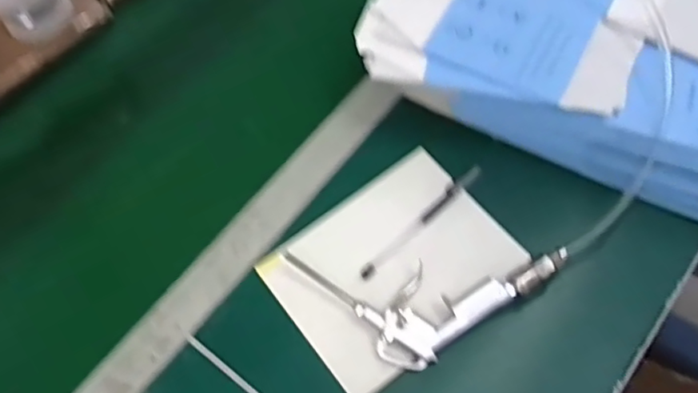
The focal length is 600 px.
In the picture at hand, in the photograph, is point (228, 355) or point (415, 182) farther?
point (415, 182)

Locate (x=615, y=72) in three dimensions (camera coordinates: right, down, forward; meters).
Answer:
(0.215, -0.100, 0.486)

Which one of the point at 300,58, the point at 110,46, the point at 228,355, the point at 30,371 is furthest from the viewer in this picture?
the point at 300,58

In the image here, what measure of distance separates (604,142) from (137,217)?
0.685 meters

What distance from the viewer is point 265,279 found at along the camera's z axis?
1.723 feet

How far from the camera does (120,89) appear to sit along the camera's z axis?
891 mm

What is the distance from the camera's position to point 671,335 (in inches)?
25.62

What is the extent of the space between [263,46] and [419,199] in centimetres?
51.4

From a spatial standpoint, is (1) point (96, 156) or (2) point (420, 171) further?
(1) point (96, 156)

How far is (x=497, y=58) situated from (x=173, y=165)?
595 mm

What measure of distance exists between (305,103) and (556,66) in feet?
1.795

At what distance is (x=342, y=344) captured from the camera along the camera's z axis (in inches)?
19.28

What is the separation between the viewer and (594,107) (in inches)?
18.93

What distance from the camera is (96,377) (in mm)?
505

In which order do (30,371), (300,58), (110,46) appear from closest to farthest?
(30,371), (110,46), (300,58)

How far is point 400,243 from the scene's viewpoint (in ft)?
1.711

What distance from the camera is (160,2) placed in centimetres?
88.1

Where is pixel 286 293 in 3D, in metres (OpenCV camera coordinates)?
(-0.053, 0.083, 0.517)

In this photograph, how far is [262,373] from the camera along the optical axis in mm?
489

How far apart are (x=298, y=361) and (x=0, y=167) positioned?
534mm

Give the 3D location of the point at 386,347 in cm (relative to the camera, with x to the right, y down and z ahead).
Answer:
(3.0, 12.0, 47.4)

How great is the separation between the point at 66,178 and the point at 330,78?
0.421 meters

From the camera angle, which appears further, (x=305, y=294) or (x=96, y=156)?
(x=96, y=156)
